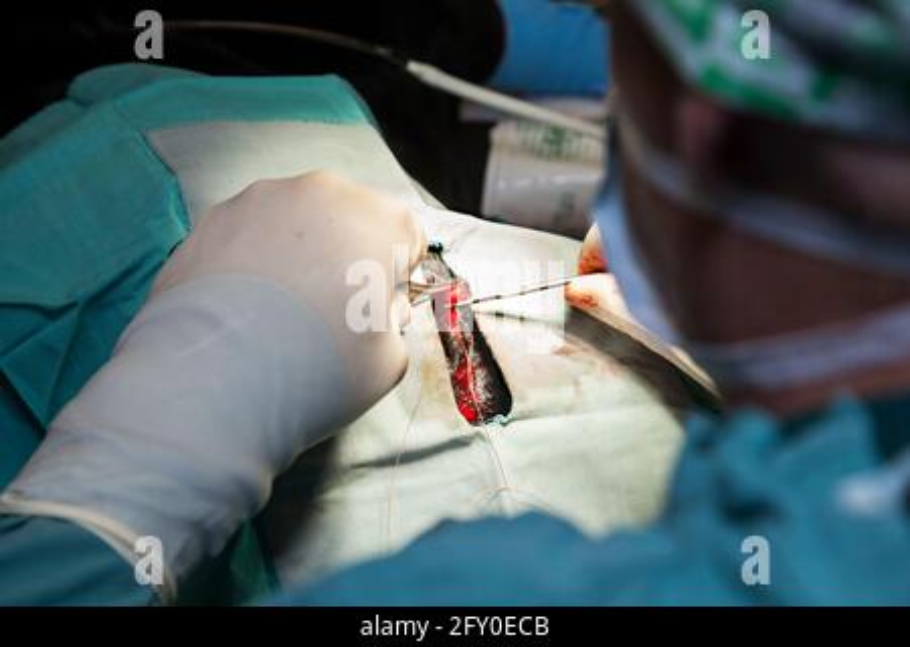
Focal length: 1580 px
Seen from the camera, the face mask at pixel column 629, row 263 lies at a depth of 0.618 meters.
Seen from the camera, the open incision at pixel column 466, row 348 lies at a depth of 0.871 meters.
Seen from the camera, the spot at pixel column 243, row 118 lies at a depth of 0.952 meters.
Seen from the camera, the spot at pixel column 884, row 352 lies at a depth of 0.543 meters.
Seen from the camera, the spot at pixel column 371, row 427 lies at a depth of 0.829 meters.
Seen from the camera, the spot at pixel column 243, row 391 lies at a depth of 0.737 meters.
